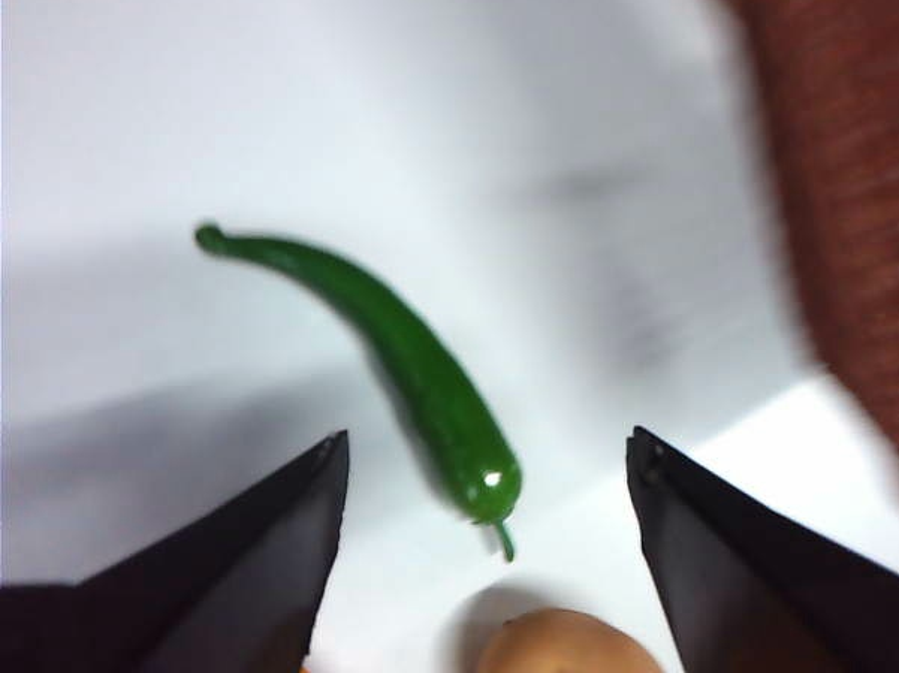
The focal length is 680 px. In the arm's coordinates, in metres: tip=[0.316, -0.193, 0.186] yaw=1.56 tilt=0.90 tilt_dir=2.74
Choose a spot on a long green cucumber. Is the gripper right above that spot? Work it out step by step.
Long green cucumber: pixel (400, 352)
Going straight down, the gripper lands at: (305, 565)
Offset right in the image ≈ 0.021 m
Offset up in the image ≈ 0.077 m
Image right, in the arm's axes = (cos(yaw), sin(yaw)) = (cos(1.56), sin(1.56)) = (0.011, 1.000)
Image up, in the arm's axes = (-sin(yaw), cos(yaw)) = (-1.000, 0.011)
Move = offset right × image right + offset up × image up = 0.021 × (0.011, 1.000) + 0.077 × (-1.000, 0.011) = (-0.077, 0.022) m
Goal = tip + move = (0.316, -0.193) + (-0.077, 0.022) = (0.239, -0.171) m
Distance to move = √((-0.077)² + 0.022²) = 0.080 m
Lined up (within 0.02 m)? 0.080 ≥ 0.02, so no
